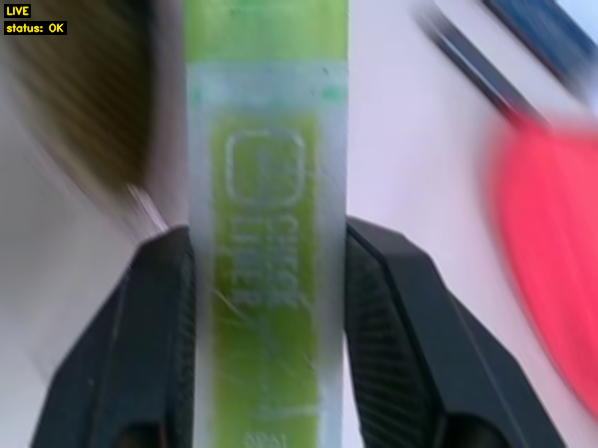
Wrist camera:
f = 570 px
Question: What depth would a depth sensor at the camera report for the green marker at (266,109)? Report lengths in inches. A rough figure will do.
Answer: About 3 inches

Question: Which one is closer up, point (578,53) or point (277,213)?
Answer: Point (277,213)

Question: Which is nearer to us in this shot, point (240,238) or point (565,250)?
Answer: Point (240,238)

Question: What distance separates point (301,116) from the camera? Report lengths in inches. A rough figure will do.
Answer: About 3 inches

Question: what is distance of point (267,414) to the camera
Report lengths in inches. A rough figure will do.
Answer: About 4 inches

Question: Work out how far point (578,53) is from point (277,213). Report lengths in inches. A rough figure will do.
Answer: About 23 inches

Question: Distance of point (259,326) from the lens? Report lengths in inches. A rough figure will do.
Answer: About 4 inches

